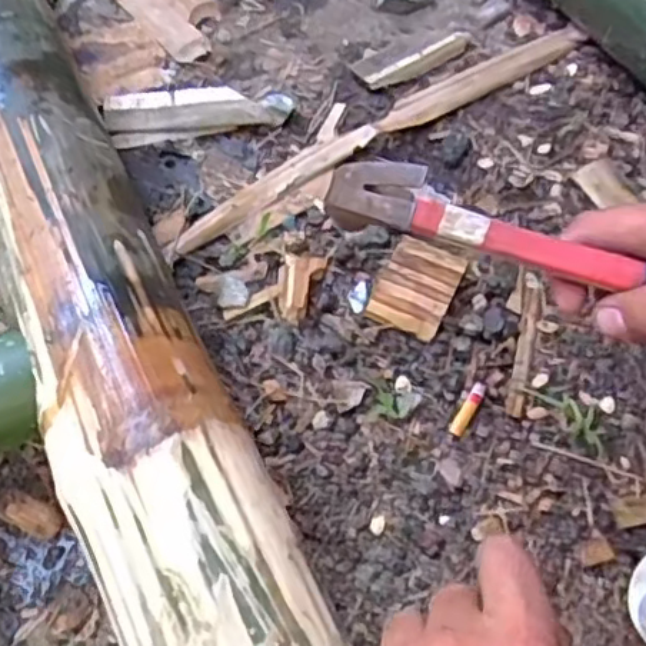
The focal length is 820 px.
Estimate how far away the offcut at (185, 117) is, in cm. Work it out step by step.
Endpoints: (105, 127), (291, 98)
Real span ≈ 14.8 cm
Span in the image = sqrt((291 - 105)^2 + (127 - 98)^2) = 188 px
Distance = focal length * real span / span in the image = 820 * 14.8 / 188 = 64.6 cm
